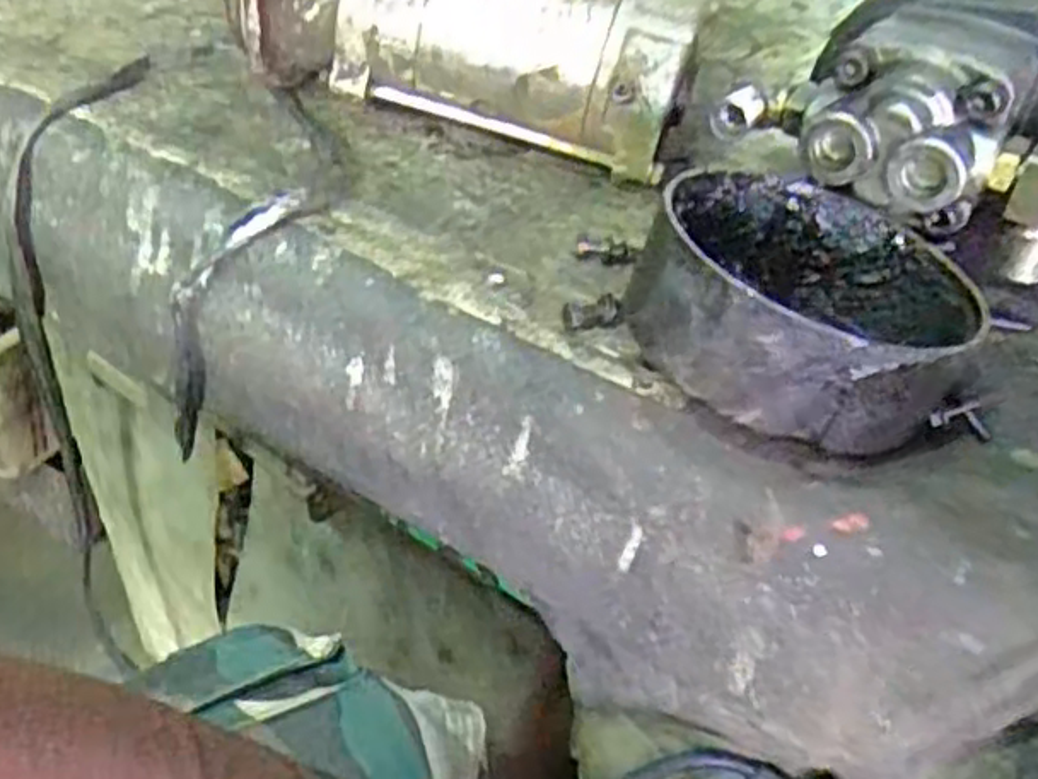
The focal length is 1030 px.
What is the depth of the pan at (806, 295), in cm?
35.7
